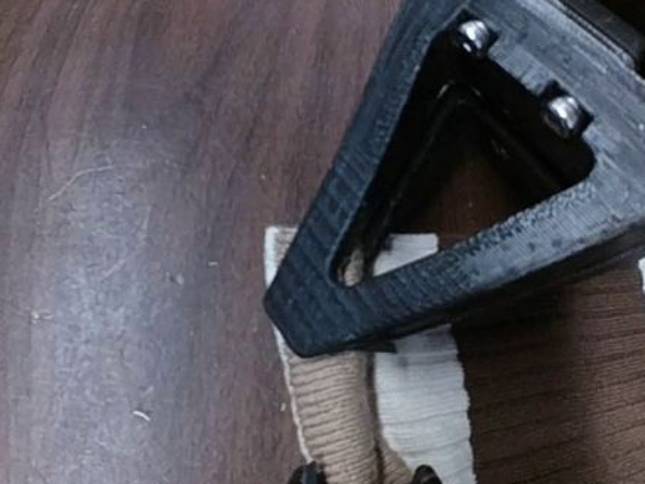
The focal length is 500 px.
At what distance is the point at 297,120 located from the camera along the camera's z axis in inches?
5.12

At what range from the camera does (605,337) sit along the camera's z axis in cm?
11.8

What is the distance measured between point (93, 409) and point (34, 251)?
4.0 cm

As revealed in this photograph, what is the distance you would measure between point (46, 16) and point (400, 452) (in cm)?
16.1

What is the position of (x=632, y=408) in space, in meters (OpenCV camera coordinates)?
(0.082, 0.046, 0.111)

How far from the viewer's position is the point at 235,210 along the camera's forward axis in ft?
0.389

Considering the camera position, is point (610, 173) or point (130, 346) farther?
point (130, 346)

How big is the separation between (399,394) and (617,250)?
0.184ft

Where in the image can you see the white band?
[424, 415]

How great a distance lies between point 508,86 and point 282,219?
6.2 cm

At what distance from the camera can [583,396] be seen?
4.37 inches

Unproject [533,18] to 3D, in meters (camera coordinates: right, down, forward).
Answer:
(0.033, -0.036, 0.069)

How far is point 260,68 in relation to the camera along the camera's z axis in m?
0.135

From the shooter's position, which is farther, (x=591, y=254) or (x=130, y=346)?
(x=130, y=346)

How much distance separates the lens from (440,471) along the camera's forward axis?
100 mm

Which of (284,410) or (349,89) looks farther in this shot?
(349,89)

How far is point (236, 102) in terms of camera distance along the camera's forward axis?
13.0 cm

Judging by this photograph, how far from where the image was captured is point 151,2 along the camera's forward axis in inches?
5.51
